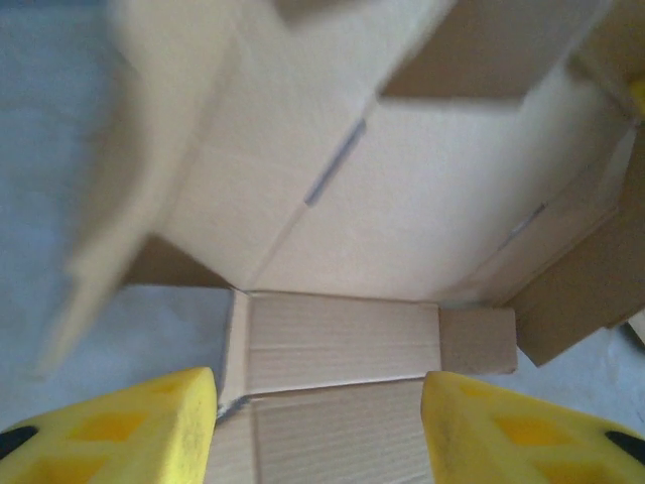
Camera distance of the paper box @ (403, 192)?
1) 17.6 cm 2) 12.6 cm
-> 1) 17.6 cm
What's the camera's distance to the tabletop @ (60, 151)?
1) 24.1 cm 2) 49.8 cm
-> 1) 24.1 cm
Hey, which is nearer the camera, the spot at pixel (634, 352) or the spot at pixel (44, 89)?
1) the spot at pixel (44, 89) 2) the spot at pixel (634, 352)
-> 1) the spot at pixel (44, 89)
The spot at pixel (16, 297): less than 30 cm from camera?
1) Yes 2) No
-> 1) Yes
Camera distance of the spot at pixel (643, 224)?
1) 21.3 cm 2) 12.3 cm 3) 4.1 cm 4) 7.1 cm
-> 1) 21.3 cm
Where along the depth axis is the spot at pixel (630, 109), counting from the camera?
1) 10.0 cm 2) 28.8 cm 3) 5.9 cm 4) 16.9 cm
-> 4) 16.9 cm
In this photo, does the spot at pixel (550, 441) lie less than 4 cm from the point the shot was taken from?
1) Yes 2) No
-> 2) No
What's the as-the-crow-flies distance from the paper box @ (403, 192) to the tabletop @ (60, 151)?
1) 5.7 cm 2) 2.9 cm 3) 20.9 cm 4) 10.9 cm
-> 3) 20.9 cm
